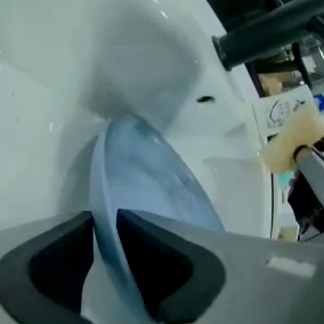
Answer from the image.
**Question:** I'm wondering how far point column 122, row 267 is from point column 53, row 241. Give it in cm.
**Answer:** ~4.0 cm

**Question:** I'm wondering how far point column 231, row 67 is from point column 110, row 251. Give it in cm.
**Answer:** ~22.0 cm

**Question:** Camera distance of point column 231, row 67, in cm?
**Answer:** ~19.1 cm

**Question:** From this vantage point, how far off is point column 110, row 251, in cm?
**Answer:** ~9.2 cm

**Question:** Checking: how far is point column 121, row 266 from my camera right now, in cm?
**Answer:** ~8.7 cm

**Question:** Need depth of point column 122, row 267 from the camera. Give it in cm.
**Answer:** ~8.7 cm

